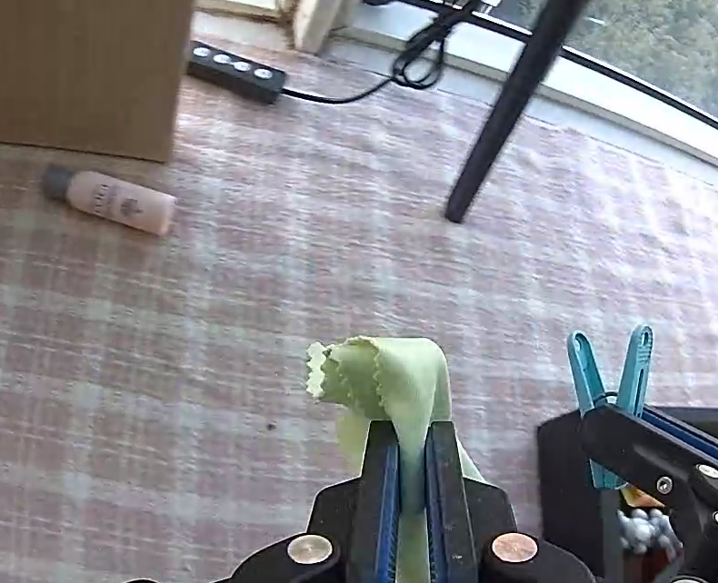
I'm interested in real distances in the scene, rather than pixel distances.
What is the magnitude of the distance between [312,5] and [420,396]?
295 mm

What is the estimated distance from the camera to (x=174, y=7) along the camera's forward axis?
21.7 centimetres

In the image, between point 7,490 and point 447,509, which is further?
point 7,490

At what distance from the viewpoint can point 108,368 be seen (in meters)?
0.260

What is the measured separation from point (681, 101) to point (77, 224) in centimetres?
54.9

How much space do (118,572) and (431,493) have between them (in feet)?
0.668

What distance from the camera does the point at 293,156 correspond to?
0.338m

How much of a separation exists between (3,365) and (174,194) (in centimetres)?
13.4

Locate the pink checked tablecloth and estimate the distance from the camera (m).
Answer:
(150, 367), 0.267 m

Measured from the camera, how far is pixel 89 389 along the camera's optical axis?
0.831 feet

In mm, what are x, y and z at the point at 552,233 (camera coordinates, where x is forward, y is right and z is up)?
(384, 137, 41)

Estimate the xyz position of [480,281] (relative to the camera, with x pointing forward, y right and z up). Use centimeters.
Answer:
(34.9, 7.6, 0.7)

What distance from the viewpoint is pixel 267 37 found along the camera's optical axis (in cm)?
36.3

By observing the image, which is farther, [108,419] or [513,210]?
[513,210]

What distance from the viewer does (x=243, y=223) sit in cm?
31.2

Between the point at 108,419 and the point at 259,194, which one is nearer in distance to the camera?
the point at 108,419

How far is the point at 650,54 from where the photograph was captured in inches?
17.23

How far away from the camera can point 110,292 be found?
27.3cm
